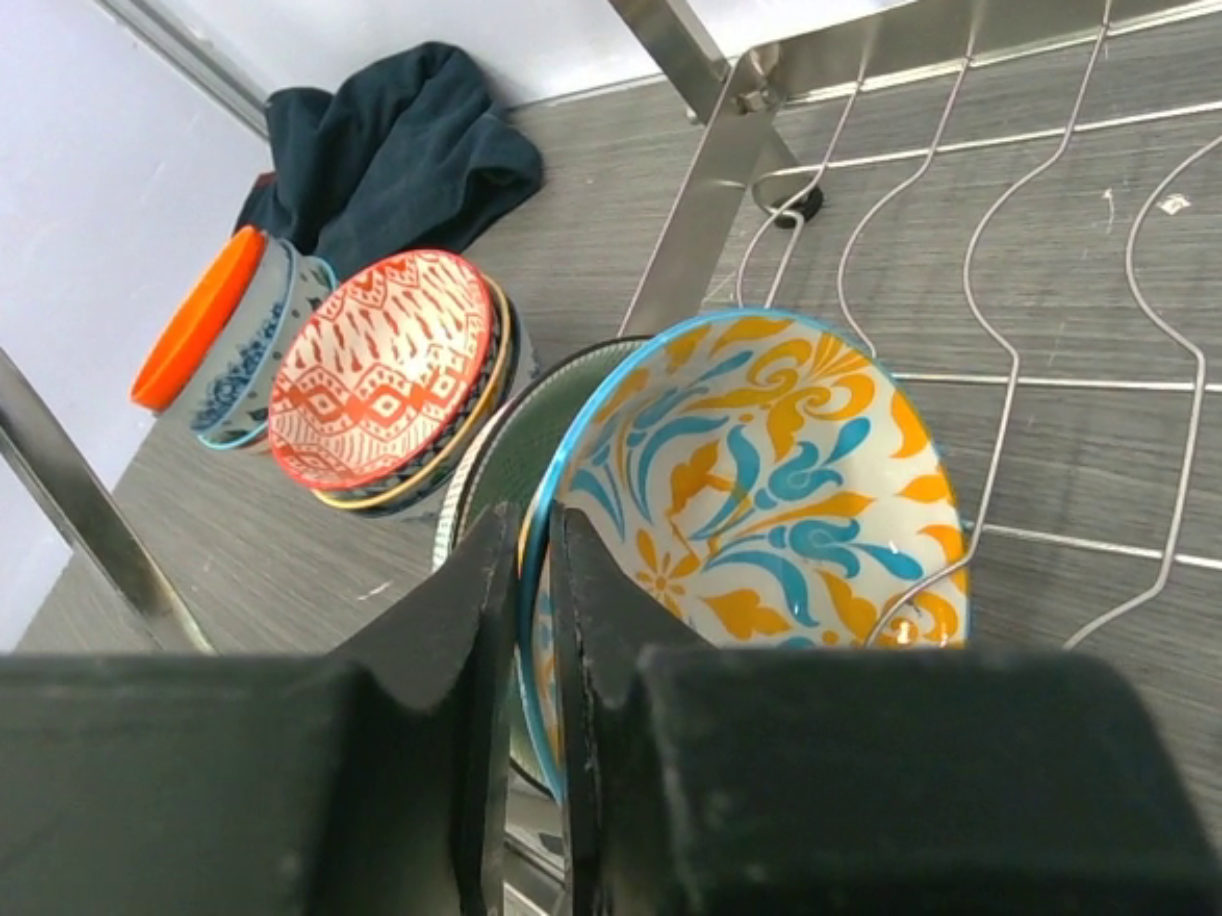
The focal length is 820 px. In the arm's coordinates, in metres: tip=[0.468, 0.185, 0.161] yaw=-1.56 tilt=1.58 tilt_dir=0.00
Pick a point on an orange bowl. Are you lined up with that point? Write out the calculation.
Orange bowl: pixel (207, 311)
Spot straight below the gripper: (825, 745)
Error right in the image ≈ -0.209 m
Error up in the image ≈ 0.212 m
Image right, in the arm's axes = (cos(yaw), sin(yaw)) = (cos(-1.56), sin(-1.56)) = (0.011, -1.000)
Image up, in the arm's axes = (-sin(yaw), cos(yaw)) = (1.000, 0.011)
Move = error right × image right + error up × image up = -0.209 × (0.011, -1.000) + 0.212 × (1.000, 0.011) = (0.210, 0.211) m
Target = tip + move = (0.468, 0.185) + (0.210, 0.211) = (0.678, 0.396) m
Length of the move = √(0.210² + 0.211²) = 0.298 m
Lined up (within 0.02 m)? 0.298 ≥ 0.02, so no
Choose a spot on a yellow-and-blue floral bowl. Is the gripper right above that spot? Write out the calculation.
Yellow-and-blue floral bowl: pixel (752, 467)
Spot straight below the gripper: (825, 745)
Error right in the image ≈ 0.023 m (measured in the arm's xy plane; from this camera angle, the point appears left of the landing spot)
Error up in the image ≈ 0.040 m
Image right, in the arm's axes = (cos(yaw), sin(yaw)) = (cos(-1.56), sin(-1.56)) = (0.011, -1.000)
Image up, in the arm's axes = (-sin(yaw), cos(yaw)) = (1.000, 0.011)
Move = error right × image right + error up × image up = 0.023 × (0.011, -1.000) + 0.040 × (1.000, 0.011) = (0.040, -0.023) m
Target = tip + move = (0.468, 0.185) + (0.040, -0.023) = (0.508, 0.162) m
Length of the move = √(0.040² + (-0.023)²) = 0.046 m
Lined up (within 0.02 m)? 0.046 ≥ 0.02, so no
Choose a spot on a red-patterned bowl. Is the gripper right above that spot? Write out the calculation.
Red-patterned bowl: pixel (382, 369)
Spot straight below the gripper: (825, 745)
Error right in the image ≈ -0.157 m
Error up in the image ≈ 0.197 m
Image right, in the arm's axes = (cos(yaw), sin(yaw)) = (cos(-1.56), sin(-1.56)) = (0.011, -1.000)
Image up, in the arm's axes = (-sin(yaw), cos(yaw)) = (1.000, 0.011)
Move = error right × image right + error up × image up = -0.157 × (0.011, -1.000) + 0.197 × (1.000, 0.011) = (0.195, 0.159) m
Target = tip + move = (0.468, 0.185) + (0.195, 0.159) = (0.663, 0.344) m
Length of the move = √(0.195² + 0.159²) = 0.252 m
Lined up (within 0.02 m)? 0.252 ≥ 0.02, so no
